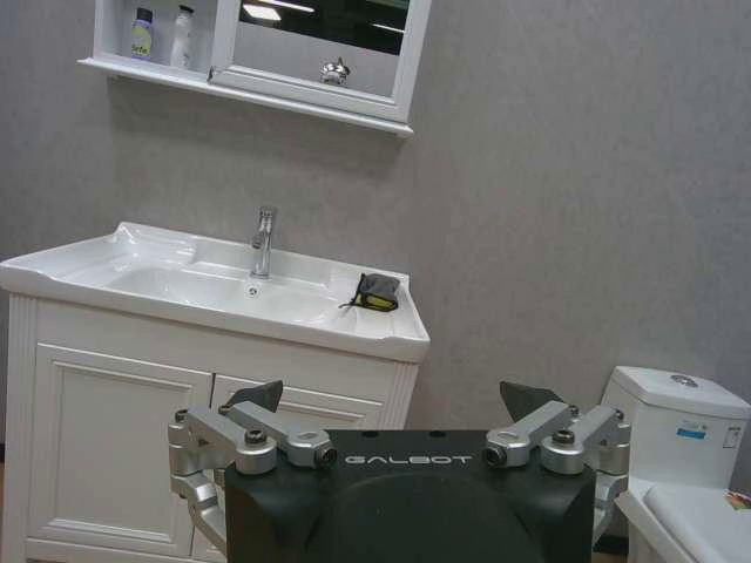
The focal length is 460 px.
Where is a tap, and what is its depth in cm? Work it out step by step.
Pixel: (262, 239)
Endpoints: (256, 277), (267, 206)
Size in pixels = sqrt((267 - 256)^2 + (277 - 206)^2) = 72 px
Real size ≈ 19.1 cm
Depth = focal length * real size / size in pixels = 460 * 19.1 / 72 = 122.0 cm
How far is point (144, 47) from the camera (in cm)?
109.1
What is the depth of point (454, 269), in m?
1.313
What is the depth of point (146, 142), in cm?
120.1
